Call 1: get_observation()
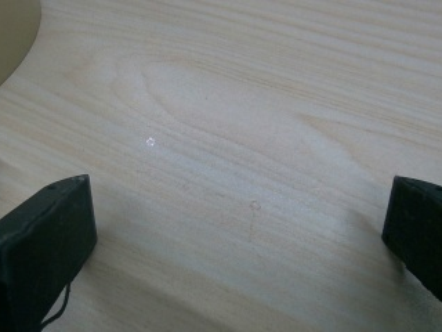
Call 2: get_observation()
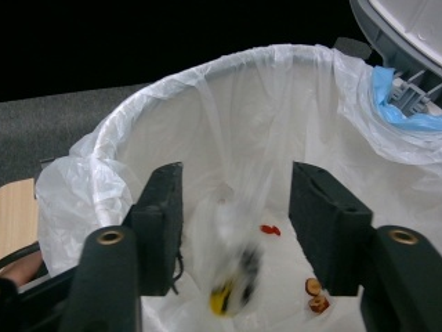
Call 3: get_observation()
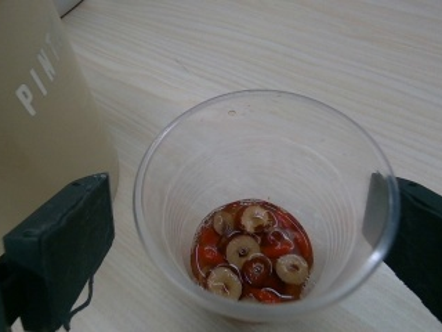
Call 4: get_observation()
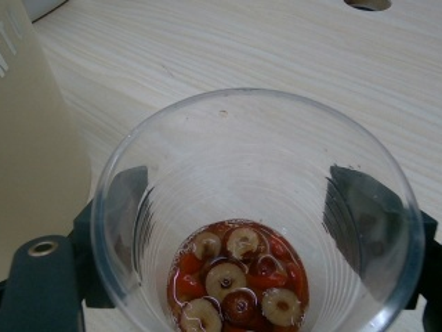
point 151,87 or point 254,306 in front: point 254,306
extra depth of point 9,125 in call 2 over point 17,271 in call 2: 100.9 cm
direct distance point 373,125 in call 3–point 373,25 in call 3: 13.2 cm
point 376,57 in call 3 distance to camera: 26.0 cm
